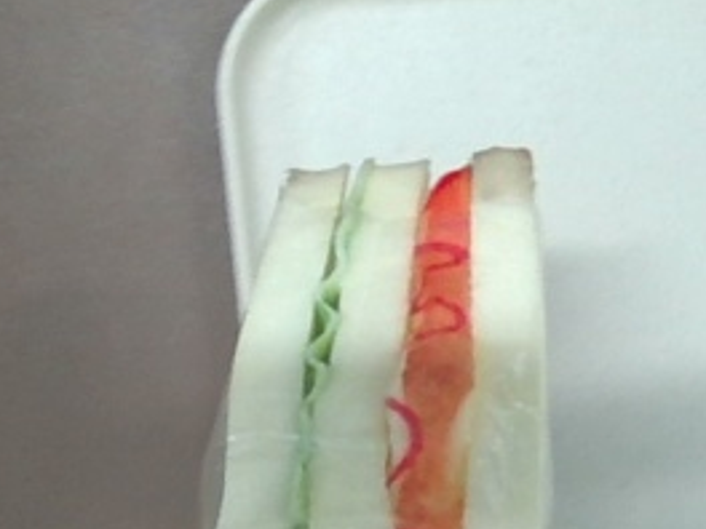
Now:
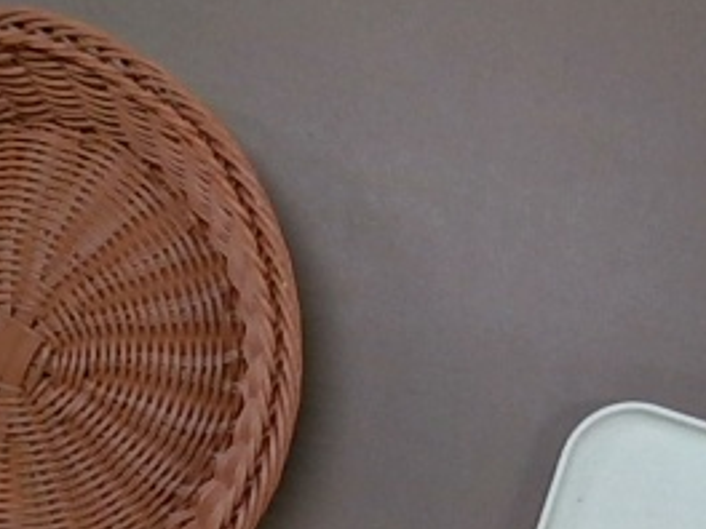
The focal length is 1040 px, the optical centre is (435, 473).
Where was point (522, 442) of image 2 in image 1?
[158, 121]
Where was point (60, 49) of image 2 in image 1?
out of view
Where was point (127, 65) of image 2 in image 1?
out of view
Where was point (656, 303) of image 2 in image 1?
out of view
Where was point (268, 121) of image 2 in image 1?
out of view
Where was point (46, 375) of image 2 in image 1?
out of view
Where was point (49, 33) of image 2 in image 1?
out of view
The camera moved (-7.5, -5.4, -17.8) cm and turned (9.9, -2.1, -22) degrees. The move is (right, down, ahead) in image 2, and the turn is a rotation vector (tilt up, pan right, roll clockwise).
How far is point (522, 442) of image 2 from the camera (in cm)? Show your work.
Match in image 1: (158, 121)
Lens distortion: small
Corrected for the turn = (158, 121) rotated by (-9.9, 2.1, 22) degrees = (320, 244)
Parallax in x = 320 - 522 = -202 px
Pixels from centre = 320 - 435 = -115 px
Depth = (focal length · move right - pixels from centre · move ahead) / parallax = (1040 · (-7.5) - (-115) · (-17.8)) / (-202) = (-7800 - 2047) / (-202) = -9847 / (-202) = 48.7 cm
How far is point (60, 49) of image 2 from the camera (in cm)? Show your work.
Match in image 1: out of view, so can't triangulate
Depth ≈ 43.6 cm
